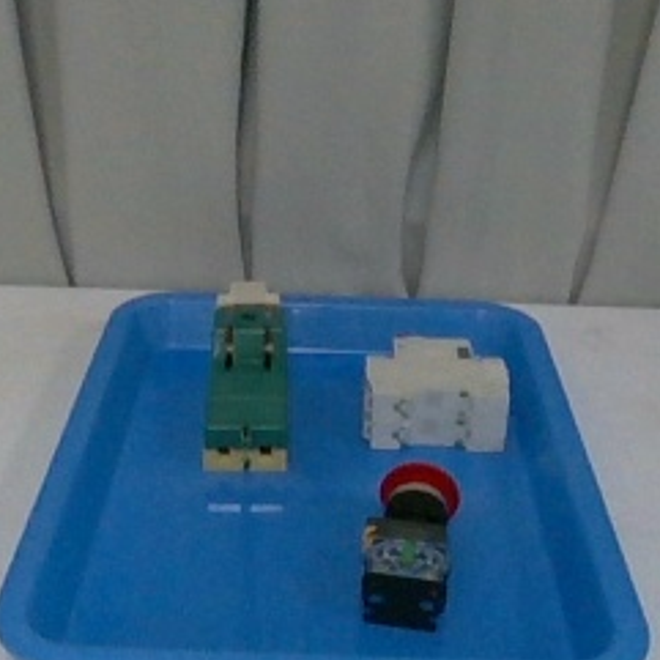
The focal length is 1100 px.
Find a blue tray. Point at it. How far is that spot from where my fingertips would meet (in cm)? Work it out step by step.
Where the fingertips would meet: pixel (382, 621), depth: about 10.2 cm
Blue tray: pixel (162, 568), depth: about 50.6 cm
Ahead = object depth - fingertip depth = 50.6 - 10.2 = 40.4 cm
Right of the fingertips: about -6.6 cm
Down from the fingertips: about 6.0 cm
Distance = sqrt(ahead^2 + right^2 + down^2) = sqrt(40.4^2 + (-6.6)^2 + 6.0^2) = 41.4 cm
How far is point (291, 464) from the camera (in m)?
0.58
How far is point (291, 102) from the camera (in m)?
0.66
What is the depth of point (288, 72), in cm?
65.0
